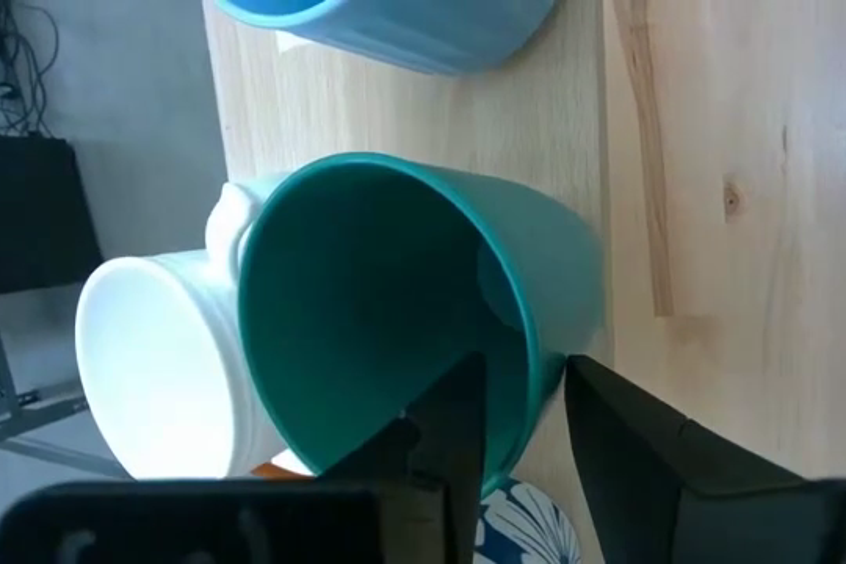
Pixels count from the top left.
gap between jaw tips and the cup @ (x=415, y=265), in centimeters? Round it. Digits only.
7
